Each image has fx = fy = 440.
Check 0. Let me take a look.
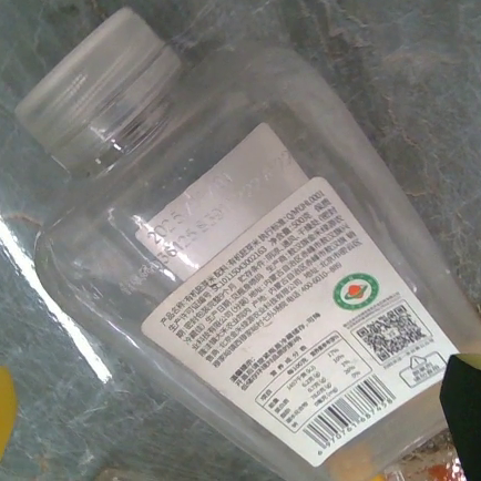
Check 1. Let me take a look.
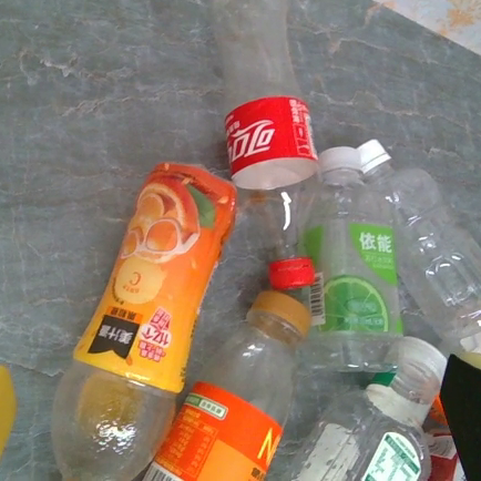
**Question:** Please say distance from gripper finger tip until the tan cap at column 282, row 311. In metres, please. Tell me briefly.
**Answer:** About 0.184 m.

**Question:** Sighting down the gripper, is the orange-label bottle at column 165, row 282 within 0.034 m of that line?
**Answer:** no

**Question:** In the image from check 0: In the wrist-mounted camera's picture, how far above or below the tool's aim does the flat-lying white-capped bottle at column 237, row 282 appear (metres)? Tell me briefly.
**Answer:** Around 0.009 m up, I think.

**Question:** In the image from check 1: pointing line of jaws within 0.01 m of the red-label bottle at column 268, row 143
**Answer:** no

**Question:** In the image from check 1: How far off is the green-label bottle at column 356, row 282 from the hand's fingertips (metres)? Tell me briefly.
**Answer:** 0.206 m away.

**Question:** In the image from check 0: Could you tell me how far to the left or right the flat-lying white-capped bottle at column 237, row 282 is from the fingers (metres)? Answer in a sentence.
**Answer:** I'd say 0.003 m right.

